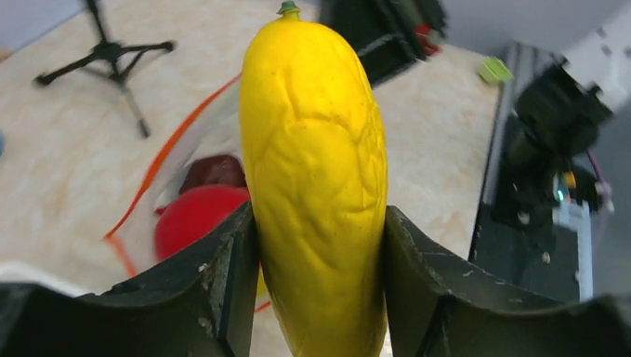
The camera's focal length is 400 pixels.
Depth check: which is nearer the camera, the spot at (372, 337) or the spot at (32, 59)?
The spot at (372, 337)
So how far away from us is the spot at (515, 227) in this picture? Roughly is fine.
About 474 millimeters
Depth-wise, the spot at (334, 218) or the spot at (467, 69): which comes first?
The spot at (334, 218)
What's the depth of the spot at (192, 102) in this frame? Roughly is fine.
About 567 millimeters
How far back from the lens is the spot at (110, 40)? Roughly is fine.
About 514 millimeters
